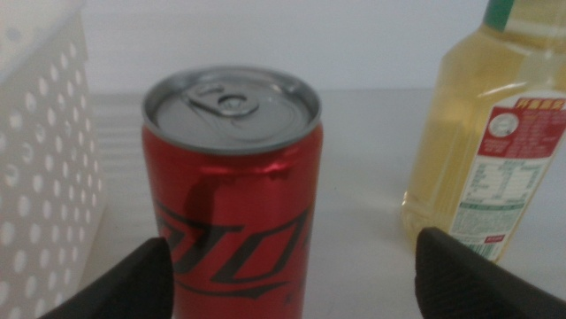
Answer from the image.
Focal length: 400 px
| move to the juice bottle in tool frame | 0.10 m to the right, then 0.00 m up, then 0.09 m forward |
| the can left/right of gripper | Left |
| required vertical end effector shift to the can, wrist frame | 0.02 m up |
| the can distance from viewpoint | 0.11 m |
